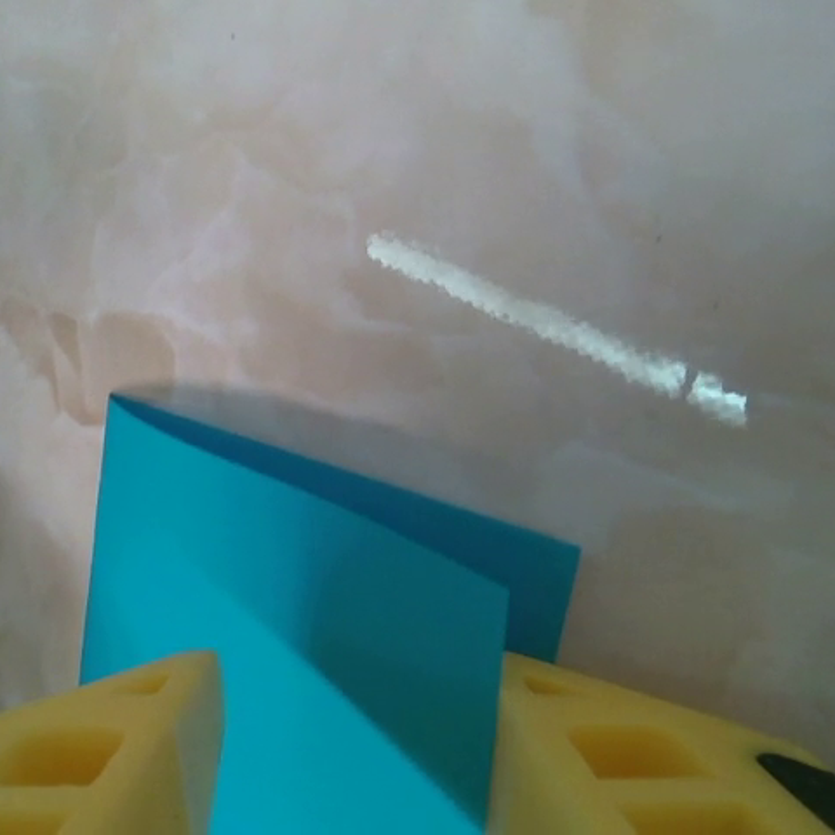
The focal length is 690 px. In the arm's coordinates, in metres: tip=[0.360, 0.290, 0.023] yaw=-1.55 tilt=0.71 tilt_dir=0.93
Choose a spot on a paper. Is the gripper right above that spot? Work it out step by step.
Paper: at (275, 557)
Going straight down, the gripper lands at: (381, 662)
Gap right in the picture ≈ -0.020 m
Gap up in the picture ≈ 0.013 m
Picture right, in the arm's axes = (cos(yaw), sin(yaw)) = (cos(-1.55), sin(-1.55)) = (0.021, -1.000)
Picture up, in the arm's axes = (-sin(yaw), cos(yaw)) = (1.000, 0.021)
Move = gap right × picture right + gap up × picture up = -0.020 × (0.021, -1.000) + 0.013 × (1.000, 0.021) = (0.013, 0.020) m
New position = tip + move = (0.360, 0.290) + (0.013, 0.020) = (0.373, 0.310) m
Length of the move = √(0.013² + 0.020²) = 0.024 m
Lined up (within 0.02 m)? 0.024 ≥ 0.02, so no
